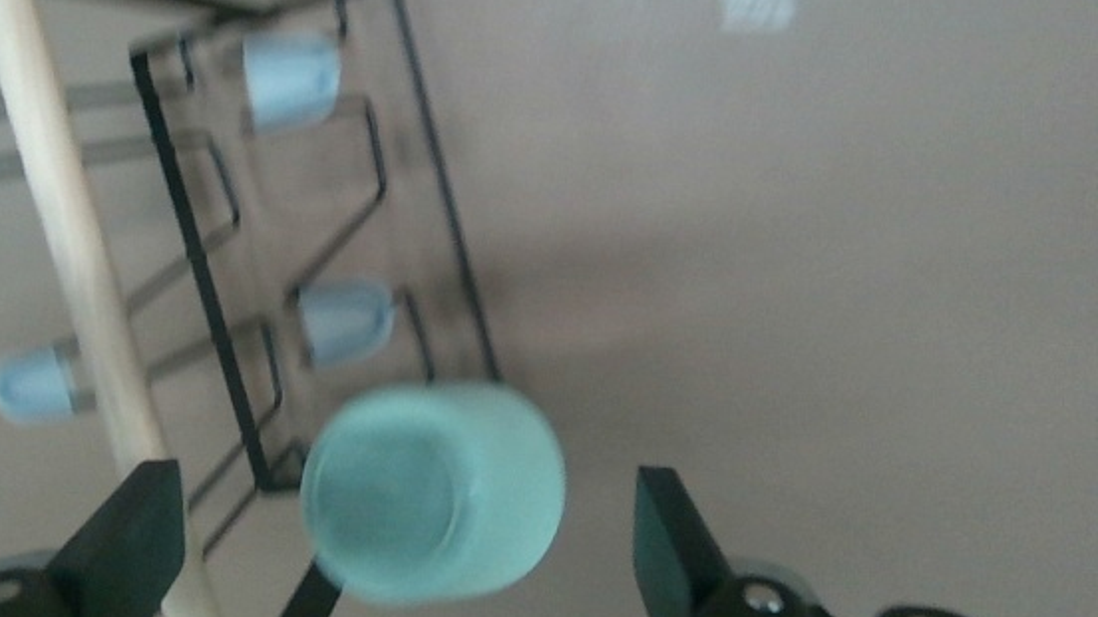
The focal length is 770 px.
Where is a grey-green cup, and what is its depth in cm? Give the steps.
Pixel: (432, 490)
Edge pixels: (425, 384), (443, 600)
Size in the image = sqrt((443 - 425)^2 + (600 - 384)^2) = 217 px
Real size: about 6.5 cm
Depth = focal length * real size / size in the image = 770 * 6.5 / 217 = 23.1 cm
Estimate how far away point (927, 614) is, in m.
0.10
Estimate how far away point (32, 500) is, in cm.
41.3
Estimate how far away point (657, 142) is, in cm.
33.7
